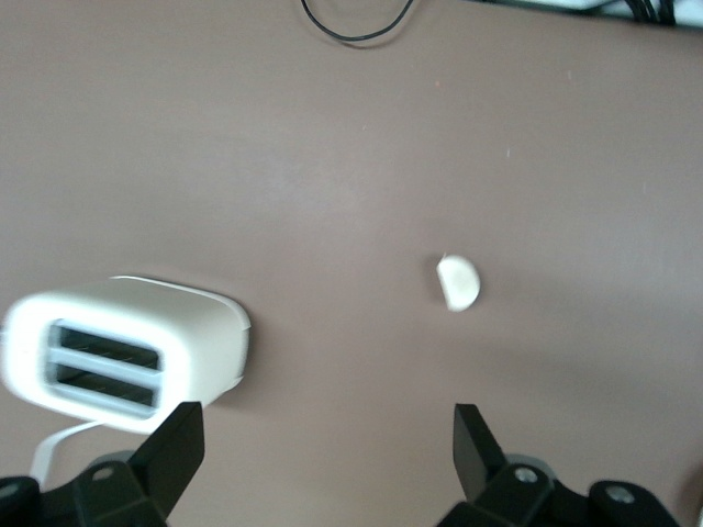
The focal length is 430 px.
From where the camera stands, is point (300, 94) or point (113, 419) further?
point (300, 94)

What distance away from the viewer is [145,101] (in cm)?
58.6

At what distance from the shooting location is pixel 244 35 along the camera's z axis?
55.8cm

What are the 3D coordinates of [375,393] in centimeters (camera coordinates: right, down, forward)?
(2.7, 16.8, 57.1)

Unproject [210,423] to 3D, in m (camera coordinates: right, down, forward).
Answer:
(-0.208, 0.224, 0.611)

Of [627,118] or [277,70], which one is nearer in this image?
[627,118]

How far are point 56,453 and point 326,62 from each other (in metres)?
0.707

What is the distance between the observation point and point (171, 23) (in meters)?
0.571

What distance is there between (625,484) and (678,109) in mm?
555

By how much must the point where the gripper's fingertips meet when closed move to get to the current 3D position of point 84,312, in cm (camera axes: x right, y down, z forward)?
(-28.0, -1.5, 28.8)

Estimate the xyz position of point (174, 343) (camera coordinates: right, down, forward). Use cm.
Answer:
(-18.6, 7.7, 43.6)

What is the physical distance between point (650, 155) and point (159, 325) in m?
0.590

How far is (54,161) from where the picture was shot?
61.3 centimetres

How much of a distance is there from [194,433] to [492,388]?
476 mm

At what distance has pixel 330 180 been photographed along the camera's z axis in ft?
1.828

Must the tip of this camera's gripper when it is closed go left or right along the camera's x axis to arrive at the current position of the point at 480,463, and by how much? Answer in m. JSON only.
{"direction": "right", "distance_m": 0.045}

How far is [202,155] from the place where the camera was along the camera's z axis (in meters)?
0.580

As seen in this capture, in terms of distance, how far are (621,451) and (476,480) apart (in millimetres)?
535

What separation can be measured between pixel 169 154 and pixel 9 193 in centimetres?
26.5

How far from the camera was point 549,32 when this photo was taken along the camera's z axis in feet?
1.653

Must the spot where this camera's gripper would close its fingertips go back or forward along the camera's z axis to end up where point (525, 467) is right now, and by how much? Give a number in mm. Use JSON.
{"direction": "back", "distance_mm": 55}

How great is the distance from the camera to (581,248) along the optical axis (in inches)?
20.43

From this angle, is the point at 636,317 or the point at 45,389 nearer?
the point at 45,389

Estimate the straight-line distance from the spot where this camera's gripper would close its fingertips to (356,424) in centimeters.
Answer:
44.1

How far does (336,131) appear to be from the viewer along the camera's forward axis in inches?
21.68
